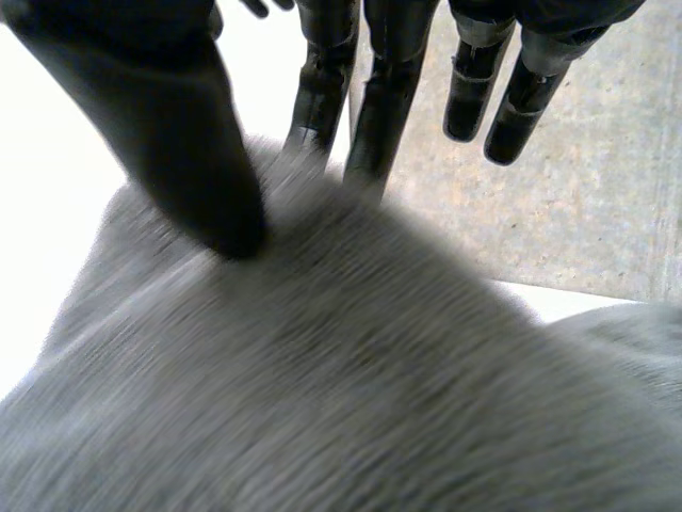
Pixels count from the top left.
The depth at the point at (572, 308) is 600 mm.
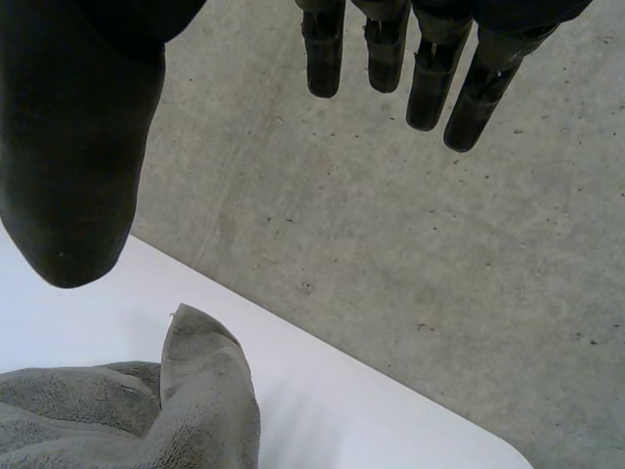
The depth at the point at (383, 144) is 620 mm.
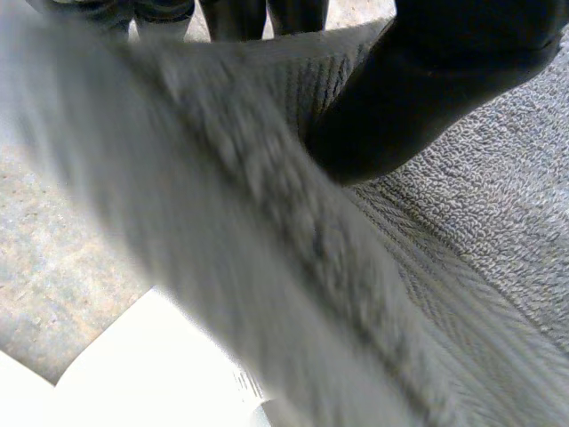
The depth at the point at (116, 370) is 441 mm.
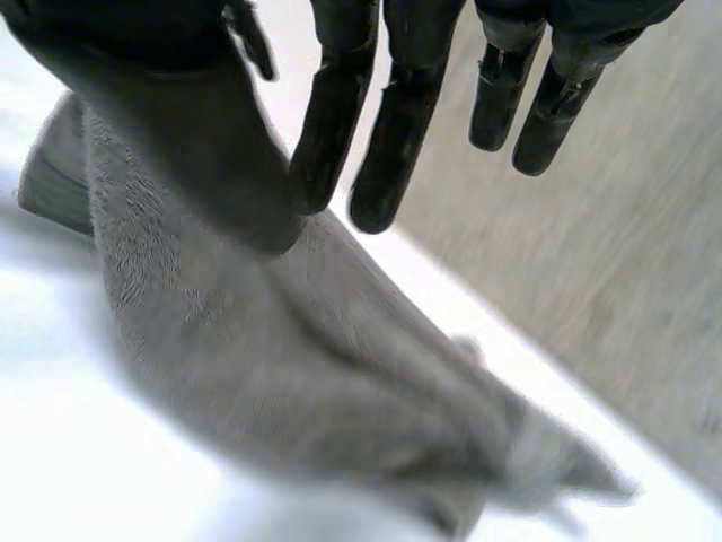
The depth at the point at (519, 181) is 765 mm.
